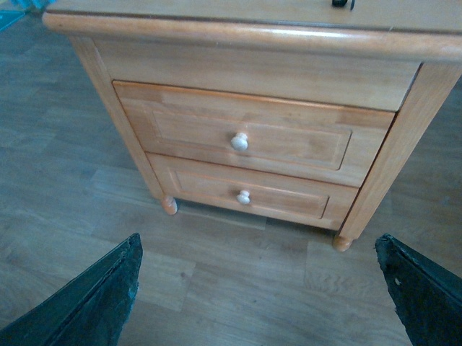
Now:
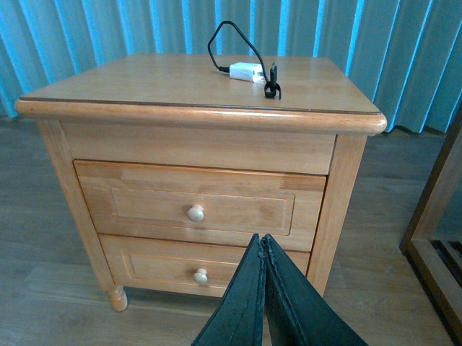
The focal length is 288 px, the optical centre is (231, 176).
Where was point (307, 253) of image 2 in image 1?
[356, 188]
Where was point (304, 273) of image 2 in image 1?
[349, 205]
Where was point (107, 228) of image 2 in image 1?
[153, 147]
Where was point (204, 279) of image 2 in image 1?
[247, 201]
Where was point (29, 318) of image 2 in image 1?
[98, 213]
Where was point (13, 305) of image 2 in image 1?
[84, 200]
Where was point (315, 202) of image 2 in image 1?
[375, 140]
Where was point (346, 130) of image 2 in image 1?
[437, 59]
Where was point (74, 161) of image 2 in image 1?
[113, 82]
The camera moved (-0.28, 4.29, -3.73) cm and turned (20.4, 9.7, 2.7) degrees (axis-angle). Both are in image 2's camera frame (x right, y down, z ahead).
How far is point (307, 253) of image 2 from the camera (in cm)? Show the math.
Match in image 1: (356, 188)
Lens distortion: small
Without the rotation = (356, 188) rotated by (-20.4, -9.7, -2.7) degrees = (311, 288)
Disparity in y = 288 - 253 = 35 px
Pixels from centre = 288 - 176 = 112 px
Depth = (focal length * move down - pixels from centre * move ahead) / disparity = (288 * 4.29 - 112 * (-3.73)) / 35 = (1235.52 - (-417.76)) / 35 = 1653.28 / 35 = 47.2 cm
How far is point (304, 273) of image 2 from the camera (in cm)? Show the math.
Match in image 1: (349, 205)
Lens distortion: small
Without the rotation = (349, 205) rotated by (-20.4, -9.7, -2.7) degrees = (307, 308)
Disparity in y = 308 - 273 = 35 px
Pixels from centre = 308 - 176 = 132 px
Depth = (focal length * move down - pixels from centre * move ahead) / disparity = (288 * 4.29 - 132 * (-3.73)) / 35 = (1235.52 - (-492.36)) / 35 = 1727.88 / 35 = 49.4 cm
